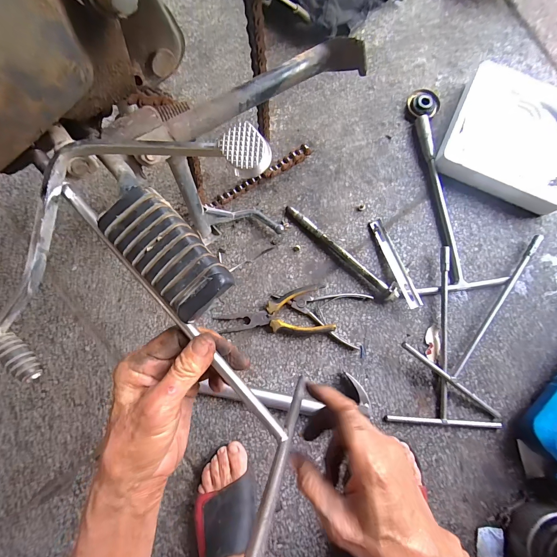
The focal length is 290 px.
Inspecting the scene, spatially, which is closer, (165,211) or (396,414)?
(165,211)

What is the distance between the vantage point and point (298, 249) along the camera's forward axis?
0.505 meters

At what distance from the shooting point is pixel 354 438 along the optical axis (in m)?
0.207

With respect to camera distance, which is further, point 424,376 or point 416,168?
point 416,168

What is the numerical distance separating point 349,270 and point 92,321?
0.442 m

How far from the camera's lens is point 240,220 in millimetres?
517

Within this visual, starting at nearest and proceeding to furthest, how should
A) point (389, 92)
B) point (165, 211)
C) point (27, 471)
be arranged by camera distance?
1. point (165, 211)
2. point (27, 471)
3. point (389, 92)

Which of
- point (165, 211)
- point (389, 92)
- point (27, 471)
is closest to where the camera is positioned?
point (165, 211)

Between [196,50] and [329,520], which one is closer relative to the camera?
[329,520]

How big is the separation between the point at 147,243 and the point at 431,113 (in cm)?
59.4

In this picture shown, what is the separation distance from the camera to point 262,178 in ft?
1.717

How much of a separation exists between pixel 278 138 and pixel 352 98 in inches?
6.70

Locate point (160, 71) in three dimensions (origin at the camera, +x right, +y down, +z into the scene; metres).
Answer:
(-0.112, -0.197, 0.279)

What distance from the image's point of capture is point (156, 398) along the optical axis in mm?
192

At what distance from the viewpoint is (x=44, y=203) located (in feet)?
0.677

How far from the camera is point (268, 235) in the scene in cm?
51.2

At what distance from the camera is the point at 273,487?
0.177 meters

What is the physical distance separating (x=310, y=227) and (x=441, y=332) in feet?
0.925

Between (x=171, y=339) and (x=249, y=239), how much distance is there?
31.0 cm

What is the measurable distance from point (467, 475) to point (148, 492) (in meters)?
0.492

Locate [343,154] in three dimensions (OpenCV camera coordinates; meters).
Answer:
(0.122, -0.231, 0.541)

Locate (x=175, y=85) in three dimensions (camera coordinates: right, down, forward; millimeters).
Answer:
(-199, -373, 566)

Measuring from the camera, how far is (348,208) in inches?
20.57
